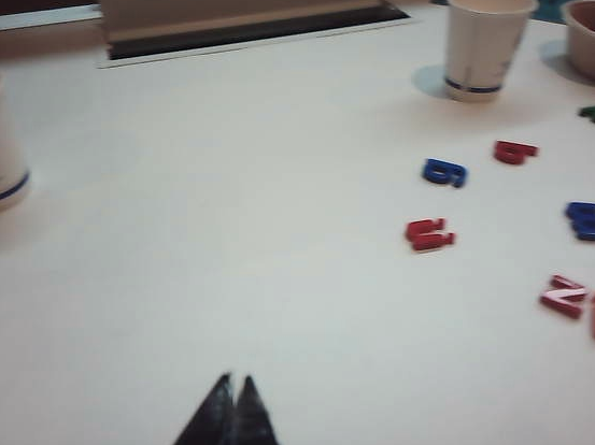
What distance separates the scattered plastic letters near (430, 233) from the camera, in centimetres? 32.3 cm
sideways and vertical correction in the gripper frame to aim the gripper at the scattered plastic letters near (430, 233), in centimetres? right 10.5 cm and down 9.7 cm
